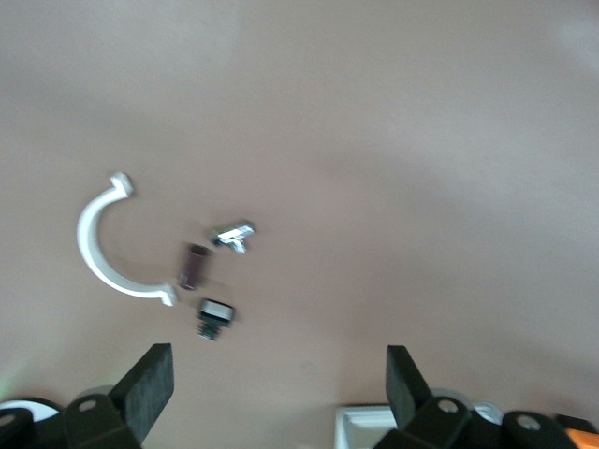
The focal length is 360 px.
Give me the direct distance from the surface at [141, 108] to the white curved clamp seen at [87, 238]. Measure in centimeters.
19 centimetres.

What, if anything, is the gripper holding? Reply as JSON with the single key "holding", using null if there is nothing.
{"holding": null}

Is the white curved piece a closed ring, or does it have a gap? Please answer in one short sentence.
It has a gap, forming an open C shape.

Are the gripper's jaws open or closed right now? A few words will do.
They are open.

